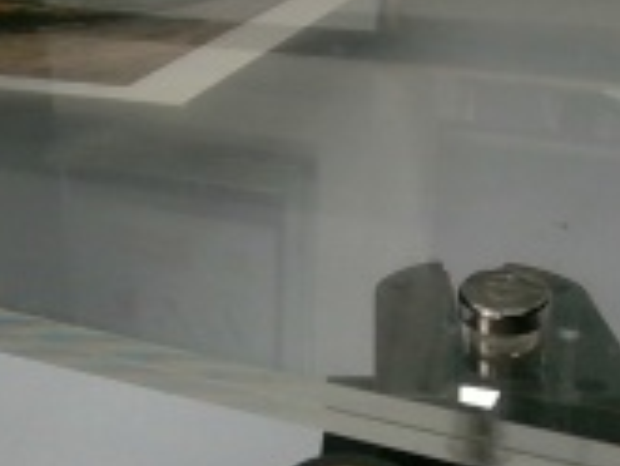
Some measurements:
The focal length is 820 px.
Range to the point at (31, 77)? Looks like 13.7 cm.
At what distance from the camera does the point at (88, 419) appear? About 15.5 cm.
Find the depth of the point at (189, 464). About 14.3 cm from the camera.
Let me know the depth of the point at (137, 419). It's about 15.3 cm away.
